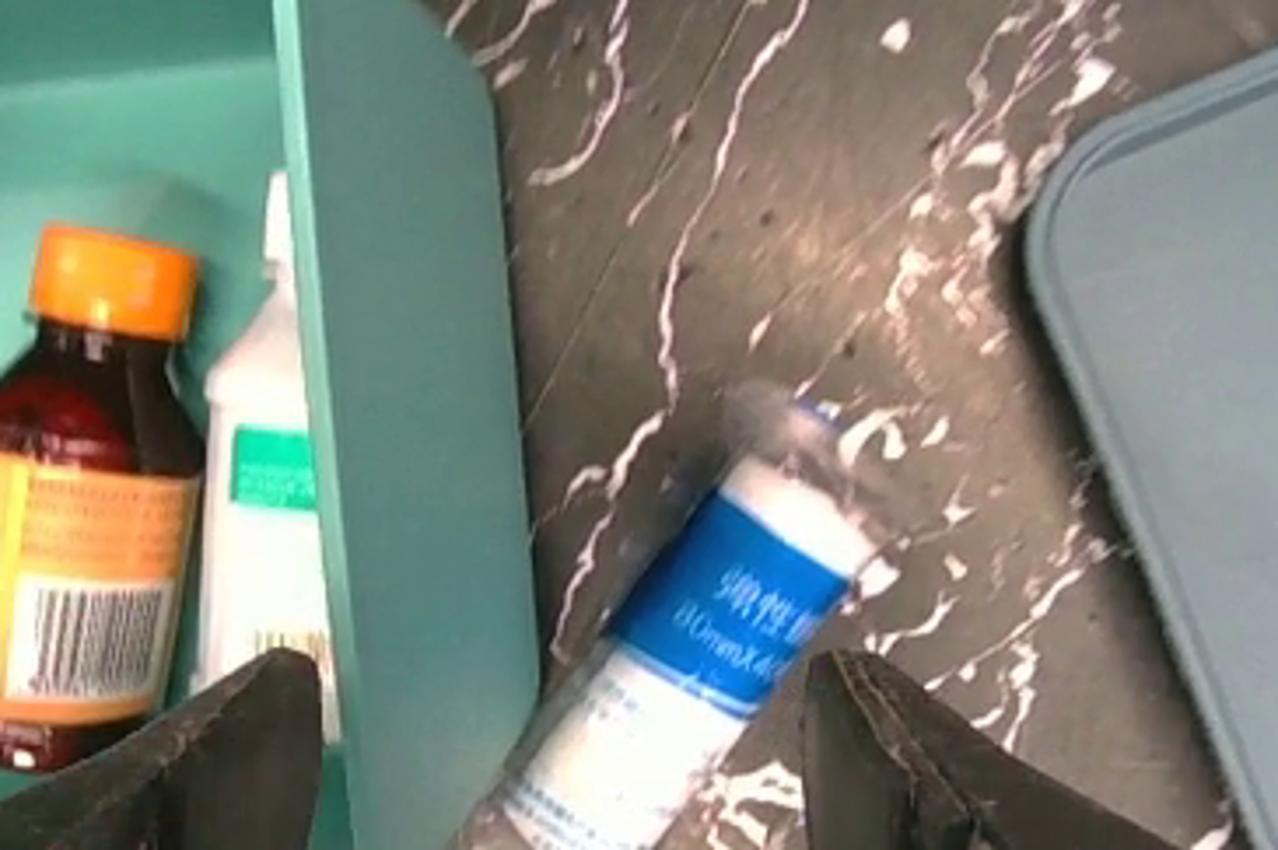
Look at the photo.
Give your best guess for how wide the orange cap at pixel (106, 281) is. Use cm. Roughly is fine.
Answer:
2 centimeters
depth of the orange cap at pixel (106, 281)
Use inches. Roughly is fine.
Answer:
10 inches
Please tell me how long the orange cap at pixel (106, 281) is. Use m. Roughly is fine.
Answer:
0.03 meters
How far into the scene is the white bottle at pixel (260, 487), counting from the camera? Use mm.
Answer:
237 millimeters
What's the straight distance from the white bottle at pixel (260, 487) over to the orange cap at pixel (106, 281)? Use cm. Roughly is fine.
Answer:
5 centimeters
